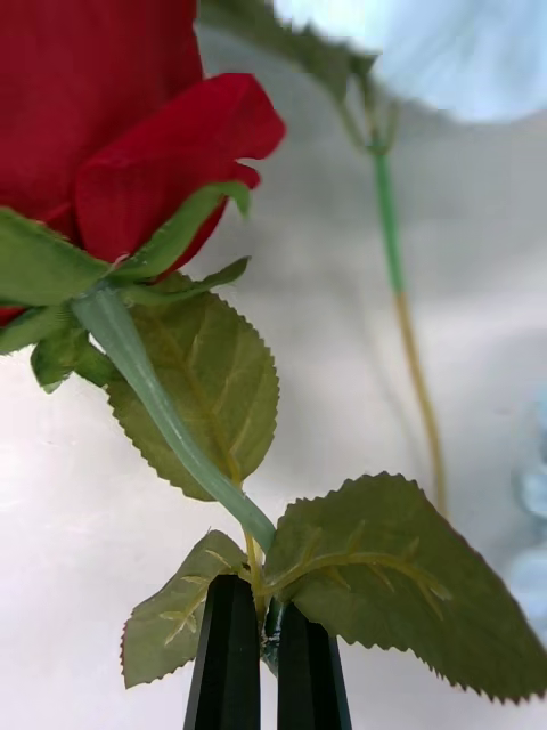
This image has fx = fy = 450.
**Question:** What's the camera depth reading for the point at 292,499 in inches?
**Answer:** Measured from the camera, the point at 292,499 is 6.7 inches away.

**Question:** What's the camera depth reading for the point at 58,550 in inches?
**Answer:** Measured from the camera, the point at 58,550 is 6.8 inches away.

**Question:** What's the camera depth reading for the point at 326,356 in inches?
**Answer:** Measured from the camera, the point at 326,356 is 6.4 inches away.

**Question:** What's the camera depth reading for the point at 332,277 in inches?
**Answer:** Measured from the camera, the point at 332,277 is 6.2 inches away.

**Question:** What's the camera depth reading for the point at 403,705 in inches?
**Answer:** Measured from the camera, the point at 403,705 is 7.2 inches away.

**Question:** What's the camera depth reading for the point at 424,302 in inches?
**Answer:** Measured from the camera, the point at 424,302 is 6.2 inches away.

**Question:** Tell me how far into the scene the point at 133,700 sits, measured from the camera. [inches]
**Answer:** In camera coordinates, the point at 133,700 has a depth of 7.2 inches.

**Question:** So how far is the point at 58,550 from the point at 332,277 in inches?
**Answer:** As the crow flies, the point at 58,550 to the point at 332,277 is 5.8 inches.

